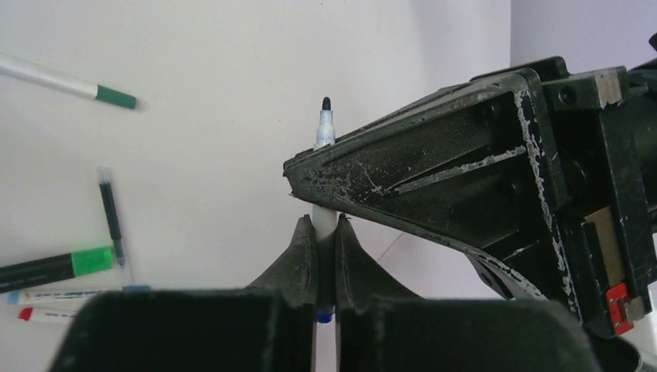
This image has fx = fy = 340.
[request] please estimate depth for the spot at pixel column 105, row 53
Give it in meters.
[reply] 0.278
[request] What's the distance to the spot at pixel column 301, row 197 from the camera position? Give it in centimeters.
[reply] 11.9
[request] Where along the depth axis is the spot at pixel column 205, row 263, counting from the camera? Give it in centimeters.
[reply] 43.6
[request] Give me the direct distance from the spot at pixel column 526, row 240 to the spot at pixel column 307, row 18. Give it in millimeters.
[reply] 347
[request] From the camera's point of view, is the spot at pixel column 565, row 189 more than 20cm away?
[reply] no
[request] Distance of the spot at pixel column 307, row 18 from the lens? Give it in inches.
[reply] 15.0
